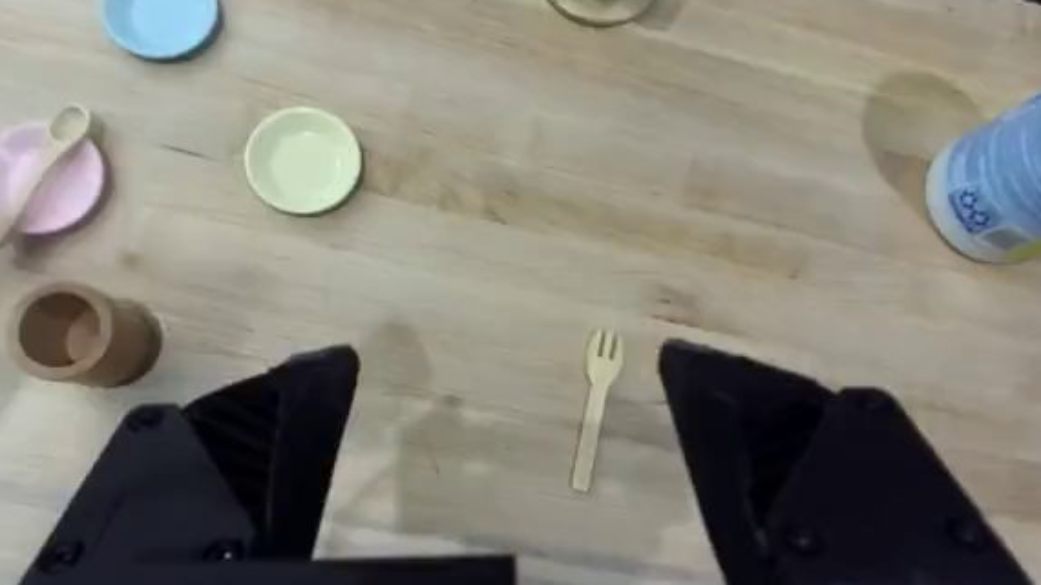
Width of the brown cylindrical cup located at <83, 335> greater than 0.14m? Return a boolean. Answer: False
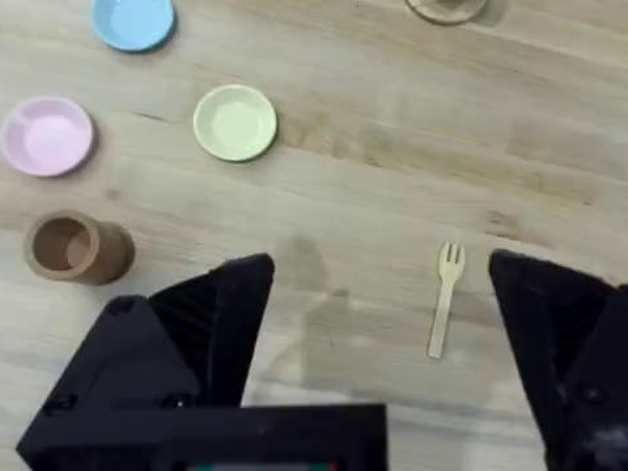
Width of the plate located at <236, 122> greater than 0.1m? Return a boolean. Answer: False
